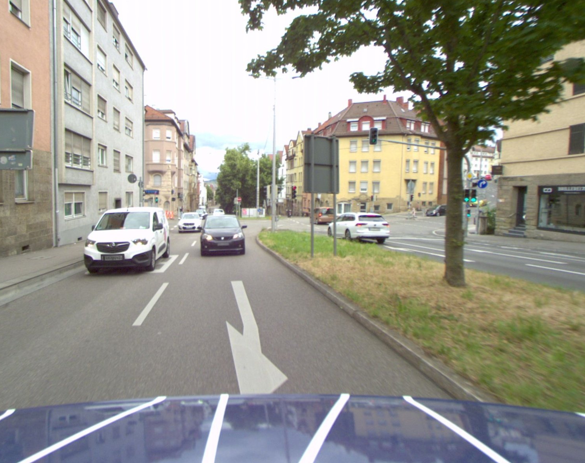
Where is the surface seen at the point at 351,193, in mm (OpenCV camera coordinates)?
(8468, -6074, 59250)

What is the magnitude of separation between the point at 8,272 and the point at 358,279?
8.69 m

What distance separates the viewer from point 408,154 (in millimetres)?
57632

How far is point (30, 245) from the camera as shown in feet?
36.1

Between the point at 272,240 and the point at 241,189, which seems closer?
the point at 272,240

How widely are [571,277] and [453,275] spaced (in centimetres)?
605

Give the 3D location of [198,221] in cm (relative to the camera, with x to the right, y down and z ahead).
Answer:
(-781, -80, 2776)

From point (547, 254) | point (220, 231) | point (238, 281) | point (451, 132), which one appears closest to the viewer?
point (451, 132)

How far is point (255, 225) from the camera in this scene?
3578 centimetres

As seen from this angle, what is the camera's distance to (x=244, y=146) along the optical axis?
218 ft

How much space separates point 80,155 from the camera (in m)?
15.0

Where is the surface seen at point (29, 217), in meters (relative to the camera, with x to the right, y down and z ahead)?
(-9.17, -0.47, 10.89)

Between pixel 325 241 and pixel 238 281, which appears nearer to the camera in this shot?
pixel 238 281

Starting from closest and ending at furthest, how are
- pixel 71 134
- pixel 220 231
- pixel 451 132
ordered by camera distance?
pixel 451 132 < pixel 220 231 < pixel 71 134

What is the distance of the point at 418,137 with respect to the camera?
190 ft

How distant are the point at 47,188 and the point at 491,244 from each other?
22.1 metres

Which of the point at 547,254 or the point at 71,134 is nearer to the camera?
the point at 71,134

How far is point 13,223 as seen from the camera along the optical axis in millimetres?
9948

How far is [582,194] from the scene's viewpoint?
2119 centimetres

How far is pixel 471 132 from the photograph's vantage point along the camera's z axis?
19.9 ft

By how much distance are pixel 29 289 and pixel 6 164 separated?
3.27 meters

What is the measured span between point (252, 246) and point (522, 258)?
399 inches

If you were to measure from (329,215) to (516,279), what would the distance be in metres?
26.2
